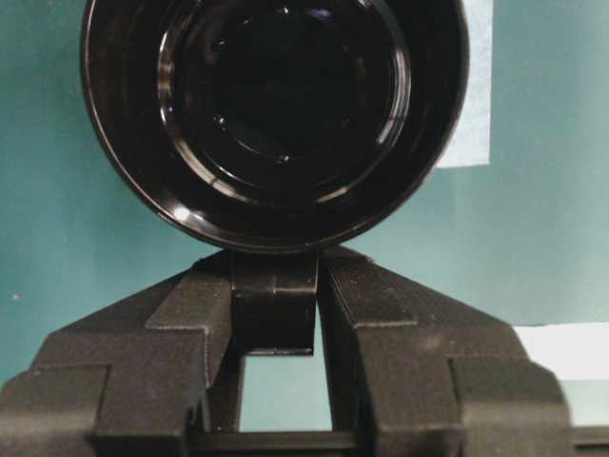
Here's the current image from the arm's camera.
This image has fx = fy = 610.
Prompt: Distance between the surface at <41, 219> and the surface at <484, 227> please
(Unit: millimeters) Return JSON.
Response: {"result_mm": 135}

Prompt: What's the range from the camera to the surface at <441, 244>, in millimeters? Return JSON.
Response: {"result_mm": 181}

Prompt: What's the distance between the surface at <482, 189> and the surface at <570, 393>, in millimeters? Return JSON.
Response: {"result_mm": 70}

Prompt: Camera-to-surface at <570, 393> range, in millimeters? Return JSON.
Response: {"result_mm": 187}

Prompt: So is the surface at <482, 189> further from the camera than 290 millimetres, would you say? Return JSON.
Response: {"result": false}

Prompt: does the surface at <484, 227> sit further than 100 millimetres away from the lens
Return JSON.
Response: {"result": true}

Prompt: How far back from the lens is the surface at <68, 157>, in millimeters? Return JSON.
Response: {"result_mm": 183}

